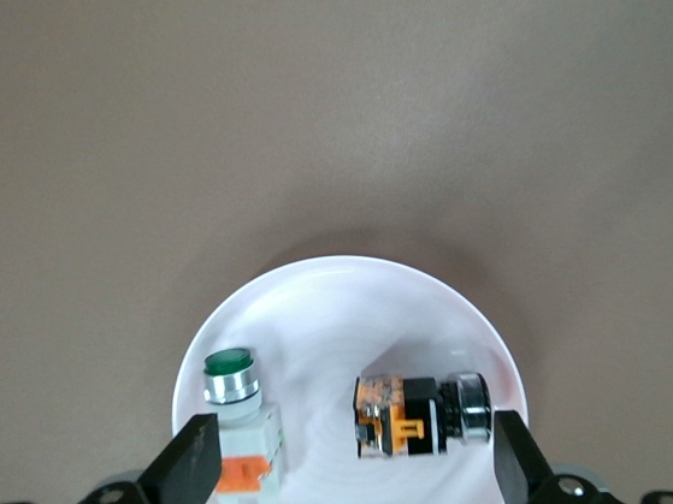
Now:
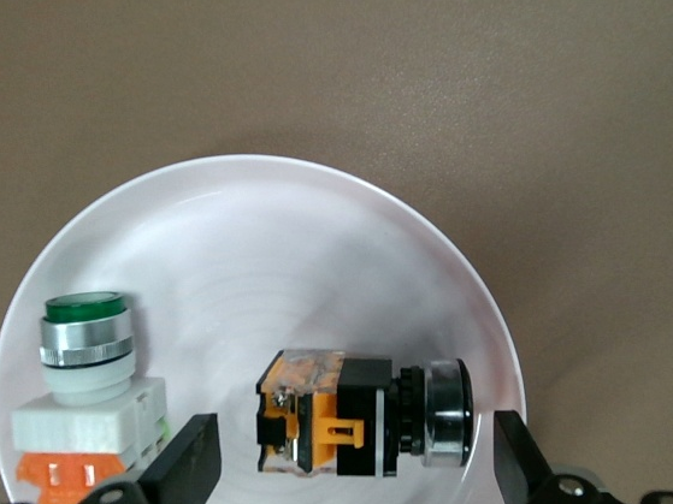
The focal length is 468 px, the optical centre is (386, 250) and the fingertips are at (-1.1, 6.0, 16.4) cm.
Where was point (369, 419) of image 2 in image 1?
[426, 419]
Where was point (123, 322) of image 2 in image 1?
[252, 370]
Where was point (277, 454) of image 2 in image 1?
[368, 446]
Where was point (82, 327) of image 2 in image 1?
[232, 377]
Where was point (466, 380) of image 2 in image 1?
[485, 388]
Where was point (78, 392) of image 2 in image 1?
[234, 418]
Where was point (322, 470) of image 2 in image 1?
[398, 454]
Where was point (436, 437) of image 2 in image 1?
[469, 425]
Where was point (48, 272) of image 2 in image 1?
[201, 341]
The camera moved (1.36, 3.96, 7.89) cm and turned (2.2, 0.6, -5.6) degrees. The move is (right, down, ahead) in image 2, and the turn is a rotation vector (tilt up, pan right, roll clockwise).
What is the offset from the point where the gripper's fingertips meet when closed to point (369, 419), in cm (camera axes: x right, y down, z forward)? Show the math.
Same point in image 1: (426, 419)
Lens distortion: small
Corrected for the turn = (426, 419) rotated by (-2.2, -0.6, 5.6) degrees = (404, 442)
Parallax in x = 404 − 369 = 35 px
Pixels from centre = 404 − 386 = 18 px
Depth = (focal length × move right − pixels from centre × move ahead) ÷ parallax = (468 × 1.36 − 18 × 7.89) ÷ 35 = (636.48 − 142.02) ÷ 35 = 494.46 ÷ 35 = 14.1 cm
Right of the camera = (x − centre x) × depth ÷ focal length = (369 − 386) × 14.1 ÷ 468 = -0.5 cm
Down from the camera = (y − centre y) × depth ÷ focal length = (419 − 250) × 14.1 ÷ 468 = 5.1 cm
Offset = (right, down, depth) − fingertips = (-0.5, 5.1, 14.1) − (-1.1, 6.0, 16.4) = (0.6, -0.9, -2.3) cm
If I closed now, would that point be between the fingertips? maybe
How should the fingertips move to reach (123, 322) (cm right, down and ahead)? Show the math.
Same point in image 1: (252, 370)
Lens distortion: small
Corrected for the turn = (252, 370) rotated by (-2.2, -0.6, 5.6) degrees = (233, 376)
Parallax in x = 233 − 123 = 110 px
Pixels from centre = 233 − 386 = -153 px
Depth = (focal length × move right − pixels from centre × move ahead) ÷ parallax = (468 × 1.36 − (-153) × 7.89) ÷ 110 = (636.48 − (-1207.17)) ÷ 110 = 1843.65 ÷ 110 = 16.8 cm
Right of the camera ≈ -9.6 cm
Down from the camera ≈ 2.6 cm
Offset = (right, down, depth) − fingertips = (-9.6, 2.6, 16.8) − (-1.1, 6.0, 16.4) = (-8.5, -3.4, 0.4) cm
If I closed now, would that point be between the fingertips? no
